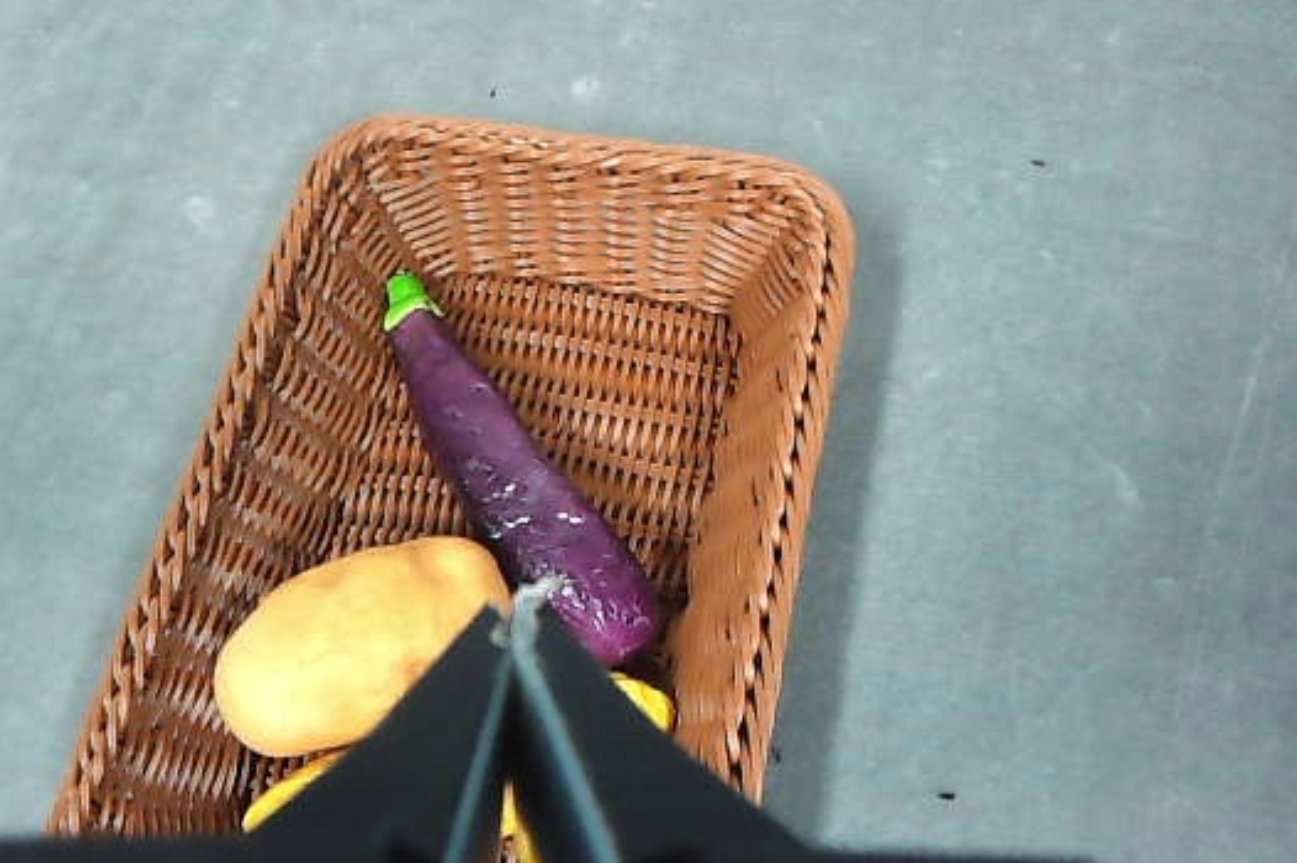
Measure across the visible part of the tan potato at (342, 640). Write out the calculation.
True span: about 8.5 cm
Opposite edges: (237, 740), (450, 539)
Span in the image = sqrt((450 - 237)^2 + (740 - 539)^2) = 293 px
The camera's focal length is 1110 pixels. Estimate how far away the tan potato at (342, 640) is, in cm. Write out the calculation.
Depth = focal length * true span / span in the image = 1110 * 8.5 / 293 = 32.2 cm
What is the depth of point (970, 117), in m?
0.448
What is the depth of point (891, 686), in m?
0.366
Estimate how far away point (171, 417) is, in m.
0.437
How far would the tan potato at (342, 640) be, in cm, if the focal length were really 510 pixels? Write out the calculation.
Depth = focal length * true span / span in the image = 510 * 8.5 / 293 = 14.8 cm
